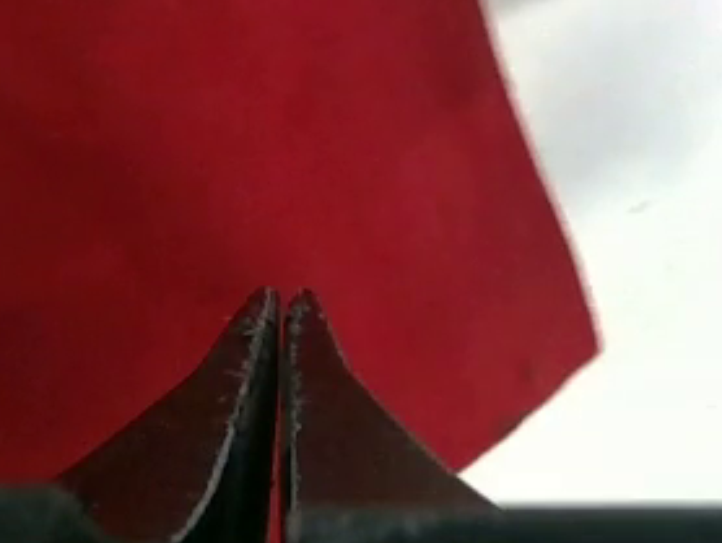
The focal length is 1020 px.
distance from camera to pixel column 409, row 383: 24.1 centimetres
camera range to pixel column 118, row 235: 18.6 centimetres
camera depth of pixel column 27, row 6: 16.4 centimetres
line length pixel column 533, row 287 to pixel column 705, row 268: 13.7 centimetres
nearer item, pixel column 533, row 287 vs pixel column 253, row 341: Pixel column 253, row 341
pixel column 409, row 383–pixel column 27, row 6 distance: 12.3 centimetres
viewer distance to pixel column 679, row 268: 36.1 centimetres
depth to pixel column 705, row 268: 37.4 centimetres
